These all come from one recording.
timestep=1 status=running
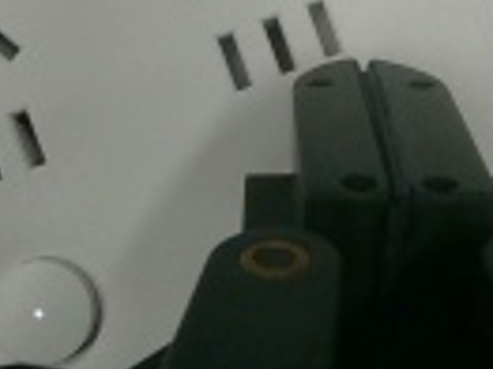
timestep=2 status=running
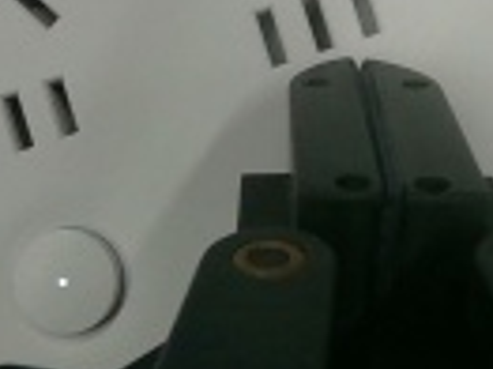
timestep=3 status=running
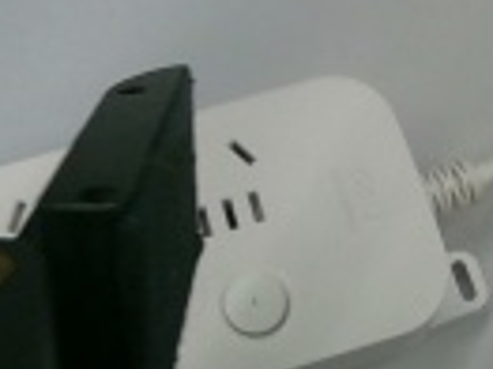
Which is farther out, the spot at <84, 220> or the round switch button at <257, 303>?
The round switch button at <257, 303>
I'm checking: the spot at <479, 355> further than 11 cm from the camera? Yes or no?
Yes
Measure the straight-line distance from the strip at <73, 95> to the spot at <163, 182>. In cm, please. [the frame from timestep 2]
1.7 cm
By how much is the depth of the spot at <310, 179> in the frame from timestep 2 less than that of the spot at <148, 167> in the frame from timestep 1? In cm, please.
3.1 cm
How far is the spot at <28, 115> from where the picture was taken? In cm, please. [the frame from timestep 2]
11.2 cm
